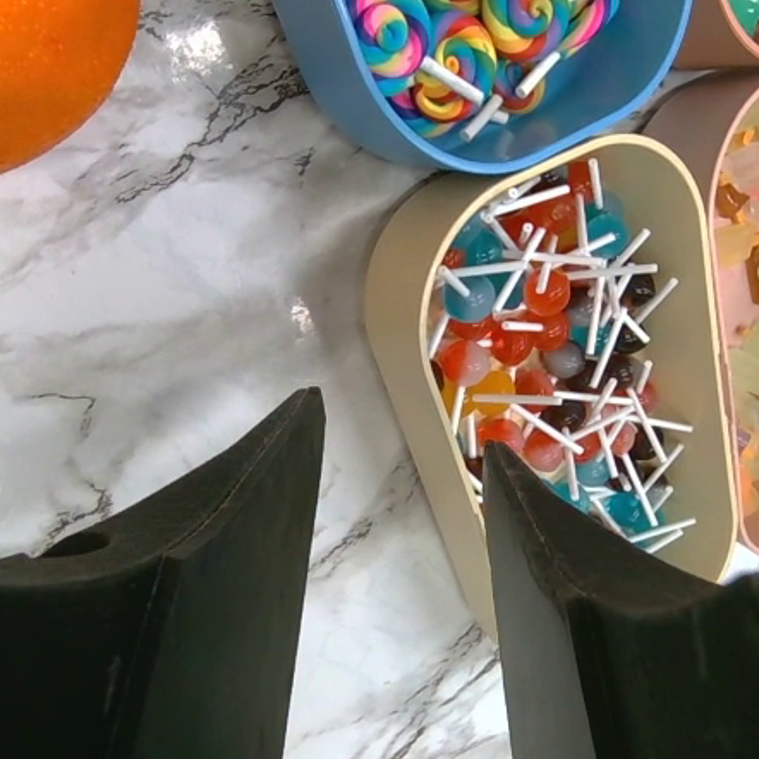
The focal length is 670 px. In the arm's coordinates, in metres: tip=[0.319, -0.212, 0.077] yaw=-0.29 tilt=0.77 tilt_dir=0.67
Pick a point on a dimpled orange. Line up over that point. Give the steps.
Dimpled orange: pixel (2, 47)
Where the gripper would land: (307, 389)
Error right in the picture ≈ -0.065 m
Error up in the picture ≈ 0.077 m
Picture right, in the arm's axes = (cos(yaw), sin(yaw)) = (cos(-0.29), sin(-0.29)) = (0.958, -0.286)
Picture up, in the arm's axes = (-sin(yaw), cos(yaw)) = (0.286, 0.958)
Move = error right × picture right + error up × picture up = -0.065 × (0.958, -0.286) + 0.077 × (0.286, 0.958) = (-0.040, 0.092) m
Goal = tip + move = (0.319, -0.212) + (-0.040, 0.092) = (0.279, -0.120) m
Length of the move = √((-0.040)² + 0.092²) = 0.100 m
Lined up already (within 0.02 m)? 0.100 ≥ 0.02, so no
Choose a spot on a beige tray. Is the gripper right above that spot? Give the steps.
Beige tray: pixel (643, 174)
Where the gripper would land: (307, 389)
Error right in the picture ≈ 0.095 m
Error up in the picture ≈ 0.061 m
Picture right, in the arm's axes = (cos(yaw), sin(yaw)) = (cos(-0.29), sin(-0.29)) = (0.958, -0.286)
Picture up, in the arm's axes = (-sin(yaw), cos(yaw)) = (0.286, 0.958)
Move = error right × picture right + error up × picture up = 0.095 × (0.958, -0.286) + 0.061 × (0.286, 0.958) = (0.108, 0.031) m
Goal = tip + move = (0.319, -0.212) + (0.108, 0.031) = (0.427, -0.181) m
Length of the move = √(0.108² + 0.031²) = 0.112 m
Lined up (within 0.02 m)? 0.112 ≥ 0.02, so no
